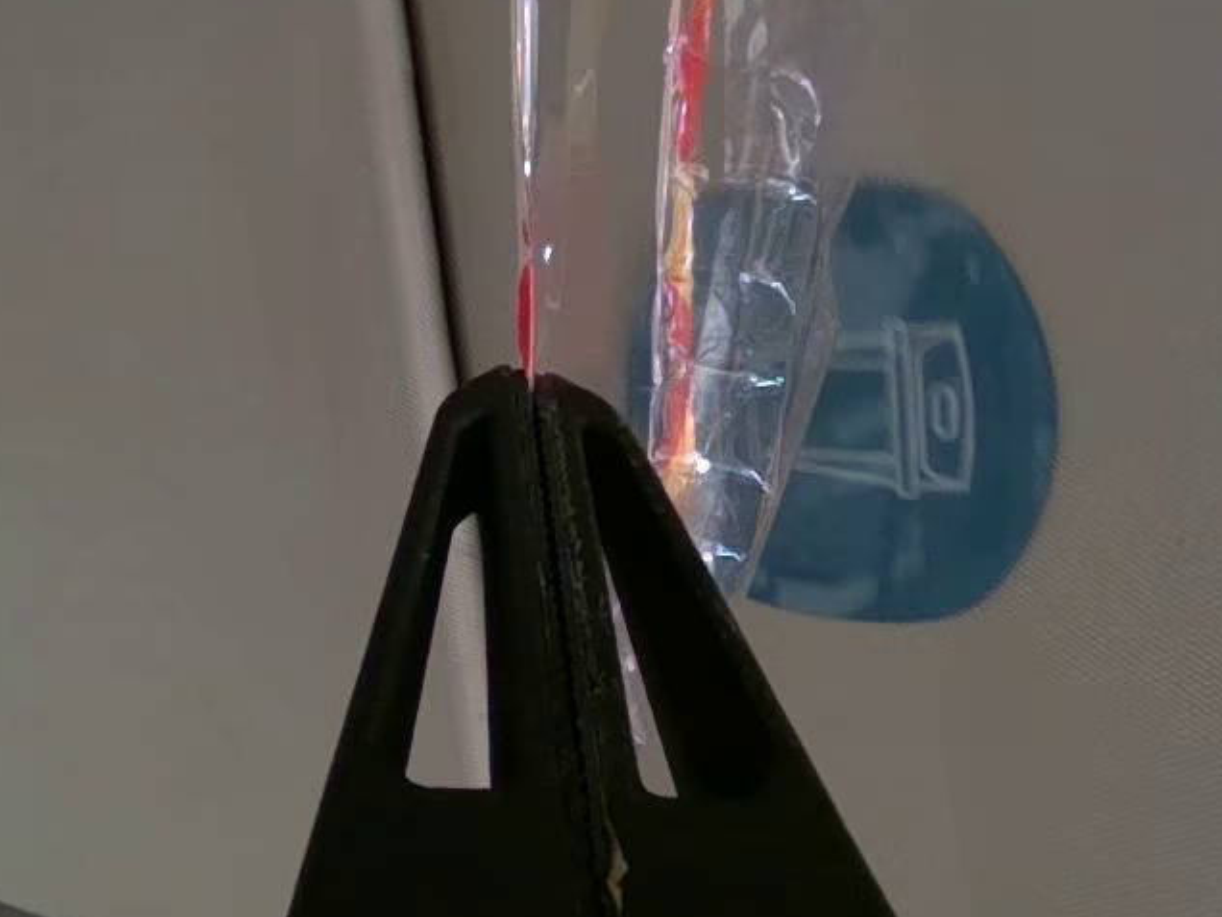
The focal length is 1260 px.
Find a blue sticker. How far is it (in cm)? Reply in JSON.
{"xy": [917, 489], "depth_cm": 26.1}
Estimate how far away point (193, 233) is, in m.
0.35
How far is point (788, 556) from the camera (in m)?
0.29
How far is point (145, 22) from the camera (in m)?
0.33
